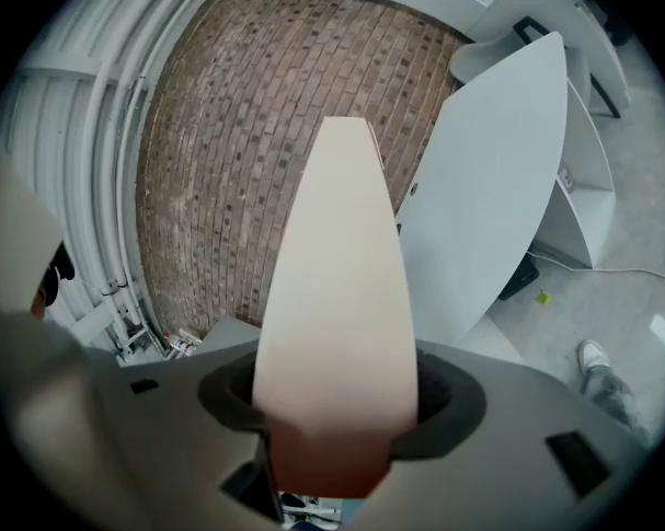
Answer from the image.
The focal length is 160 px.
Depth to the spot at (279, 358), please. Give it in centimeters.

7.2

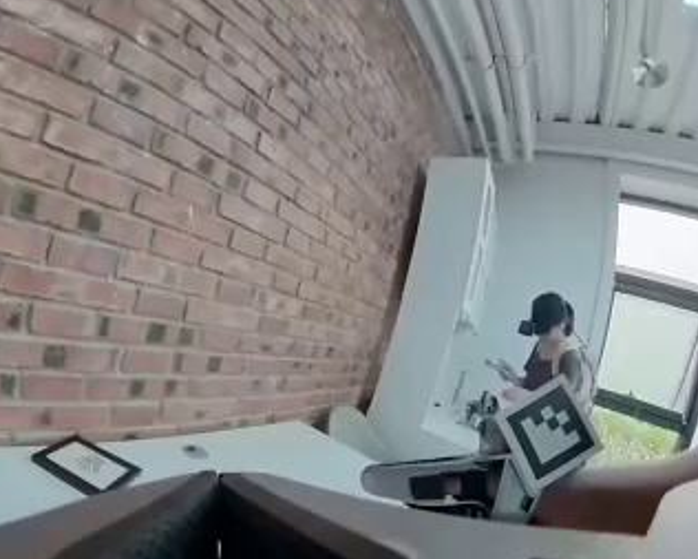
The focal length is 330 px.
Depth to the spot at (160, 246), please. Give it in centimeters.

58.1

